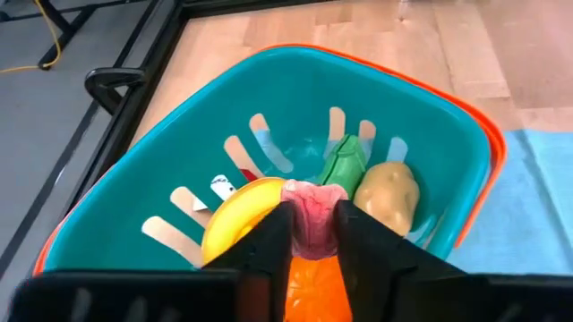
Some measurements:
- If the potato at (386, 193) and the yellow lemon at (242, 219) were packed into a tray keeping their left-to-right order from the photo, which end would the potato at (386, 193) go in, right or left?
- Right.
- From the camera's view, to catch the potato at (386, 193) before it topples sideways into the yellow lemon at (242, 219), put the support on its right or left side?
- Left.
